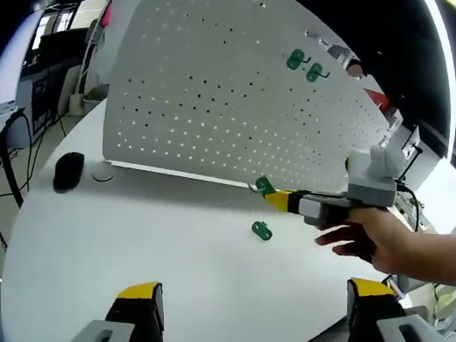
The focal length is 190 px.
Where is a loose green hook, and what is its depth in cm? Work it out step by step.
Pixel: (262, 230)
Edges: (254, 222), (270, 238)
Span in pixels = √((270 − 254)² + (238 − 222)²) = 23 px
Actual span ≈ 4.5 cm
Depth = focal length × actual span ÷ span in pixels = 190 × 4.5 ÷ 23 = 37.2 cm
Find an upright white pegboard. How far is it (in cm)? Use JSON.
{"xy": [226, 86], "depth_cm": 27.7}
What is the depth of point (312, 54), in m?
0.261
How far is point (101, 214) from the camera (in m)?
0.222
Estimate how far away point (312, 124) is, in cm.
38.7
